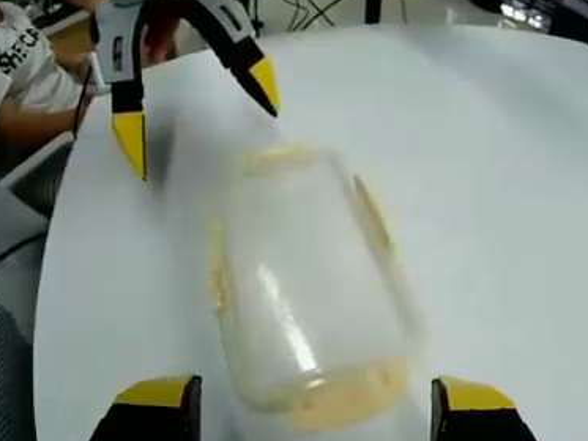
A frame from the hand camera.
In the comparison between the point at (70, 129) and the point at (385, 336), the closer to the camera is the point at (385, 336).
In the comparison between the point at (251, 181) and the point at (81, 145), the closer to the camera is the point at (251, 181).
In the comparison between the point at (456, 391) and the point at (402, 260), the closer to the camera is the point at (456, 391).
